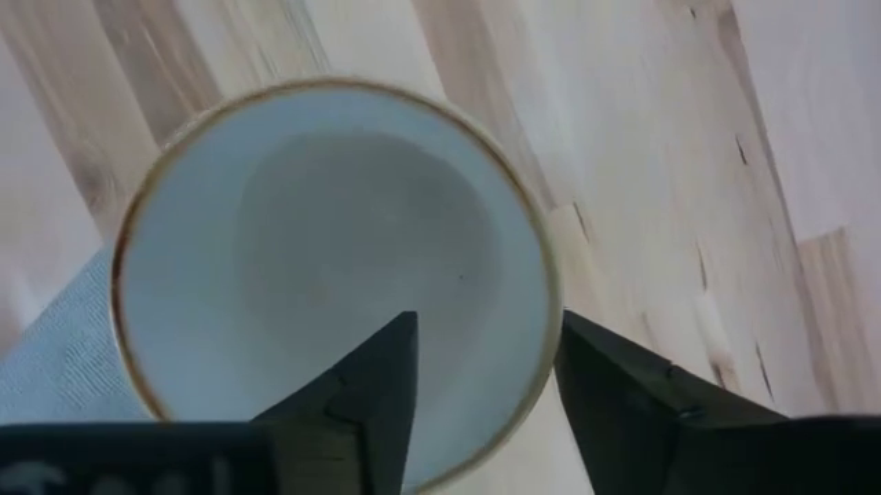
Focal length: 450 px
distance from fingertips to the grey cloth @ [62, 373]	8.3in
